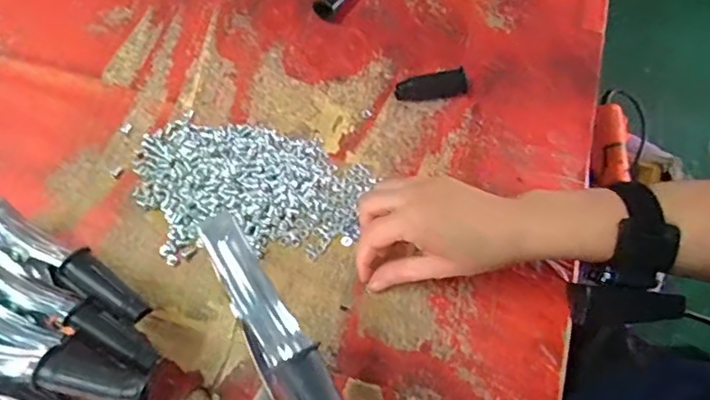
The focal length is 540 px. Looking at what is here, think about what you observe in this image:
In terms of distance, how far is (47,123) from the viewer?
45.9cm

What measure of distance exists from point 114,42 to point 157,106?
0.281 feet

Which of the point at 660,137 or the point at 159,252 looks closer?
the point at 159,252

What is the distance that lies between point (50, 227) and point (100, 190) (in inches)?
1.92

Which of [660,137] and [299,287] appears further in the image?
[660,137]

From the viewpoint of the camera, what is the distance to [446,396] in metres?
0.410

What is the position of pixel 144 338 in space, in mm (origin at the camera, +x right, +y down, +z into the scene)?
(-158, 104, 399)

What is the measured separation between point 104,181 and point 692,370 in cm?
46.6

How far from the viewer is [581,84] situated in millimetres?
518

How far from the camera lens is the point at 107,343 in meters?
0.332

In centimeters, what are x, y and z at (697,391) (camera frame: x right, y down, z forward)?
(23.4, 13.1, 39.5)

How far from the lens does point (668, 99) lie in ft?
5.323

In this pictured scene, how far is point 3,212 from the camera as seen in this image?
0.364m

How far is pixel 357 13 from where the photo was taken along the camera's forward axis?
53.5cm

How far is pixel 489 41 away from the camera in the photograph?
1.764 ft

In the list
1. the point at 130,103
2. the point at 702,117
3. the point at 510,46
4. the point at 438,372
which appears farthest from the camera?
the point at 702,117

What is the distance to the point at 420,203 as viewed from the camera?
0.394 metres

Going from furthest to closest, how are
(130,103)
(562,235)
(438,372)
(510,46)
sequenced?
(510,46) → (130,103) → (438,372) → (562,235)

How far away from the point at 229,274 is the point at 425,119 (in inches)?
11.40

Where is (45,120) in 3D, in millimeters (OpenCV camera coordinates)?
(-276, -71, 460)

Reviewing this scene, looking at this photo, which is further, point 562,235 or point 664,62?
point 664,62

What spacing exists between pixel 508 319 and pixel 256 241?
207 millimetres

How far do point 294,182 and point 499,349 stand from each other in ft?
0.679
